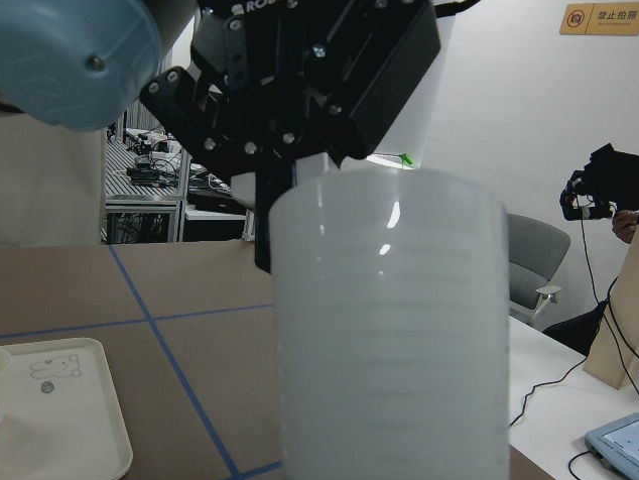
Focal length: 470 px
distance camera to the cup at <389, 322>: 0.1 meters
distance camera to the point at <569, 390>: 1.1 meters
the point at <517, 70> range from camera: 2.7 meters
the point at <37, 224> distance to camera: 1.6 meters
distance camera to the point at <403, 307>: 0.1 meters
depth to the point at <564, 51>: 2.5 meters
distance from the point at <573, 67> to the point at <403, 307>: 2.8 meters
